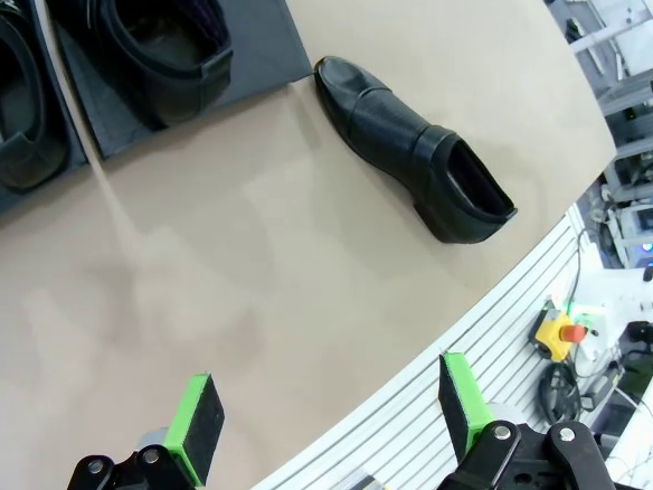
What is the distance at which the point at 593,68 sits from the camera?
2315mm

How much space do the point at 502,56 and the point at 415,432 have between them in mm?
648

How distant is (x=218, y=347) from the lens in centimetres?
37.3

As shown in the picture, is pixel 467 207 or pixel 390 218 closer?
pixel 467 207

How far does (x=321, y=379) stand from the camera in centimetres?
41.1

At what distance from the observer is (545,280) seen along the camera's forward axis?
766mm

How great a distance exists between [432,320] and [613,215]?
8.022ft

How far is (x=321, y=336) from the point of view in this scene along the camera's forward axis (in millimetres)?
416

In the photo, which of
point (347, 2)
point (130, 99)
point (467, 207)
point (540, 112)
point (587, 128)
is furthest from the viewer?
point (587, 128)

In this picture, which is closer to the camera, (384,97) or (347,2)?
(384,97)

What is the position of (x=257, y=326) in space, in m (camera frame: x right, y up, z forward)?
(-0.068, -0.080, 0.391)

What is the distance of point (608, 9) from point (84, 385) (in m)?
3.879

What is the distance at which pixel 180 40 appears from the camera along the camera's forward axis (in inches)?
10.37

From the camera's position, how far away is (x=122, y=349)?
1.100 ft

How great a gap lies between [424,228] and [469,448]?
402 millimetres

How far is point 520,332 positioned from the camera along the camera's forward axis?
0.725 meters

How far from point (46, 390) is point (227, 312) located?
7.82 inches

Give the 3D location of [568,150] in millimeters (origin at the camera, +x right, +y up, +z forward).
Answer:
(444, 177, 641)

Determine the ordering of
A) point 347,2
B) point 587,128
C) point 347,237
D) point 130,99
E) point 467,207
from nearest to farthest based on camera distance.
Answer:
point 130,99
point 467,207
point 347,237
point 347,2
point 587,128

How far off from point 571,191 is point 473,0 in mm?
380

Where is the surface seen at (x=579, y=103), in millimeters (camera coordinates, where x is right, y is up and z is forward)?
(520, 296, 688)

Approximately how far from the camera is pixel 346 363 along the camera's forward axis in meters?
0.425

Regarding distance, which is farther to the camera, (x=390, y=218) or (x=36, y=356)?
(x=390, y=218)
